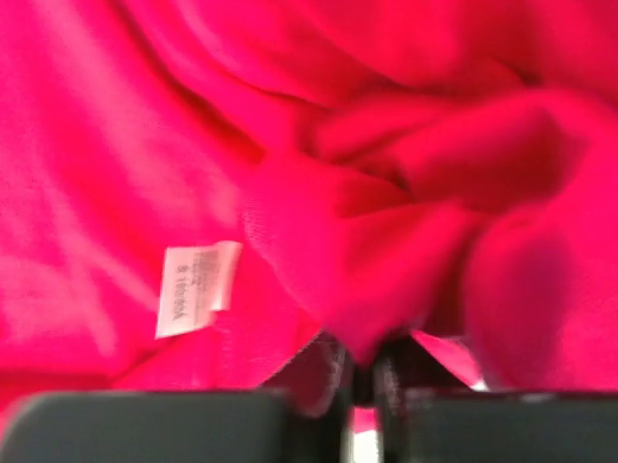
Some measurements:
Who's closer to the camera, the crimson cloth or the white label at (198, 272)? Answer in a sentence.
Answer:
Looking at the crimson cloth and the white label at (198, 272), what sits nearer the lens is the crimson cloth.
I'm wondering whether the white label at (198, 272) is less wide than 40 millimetres.
Answer:
Yes
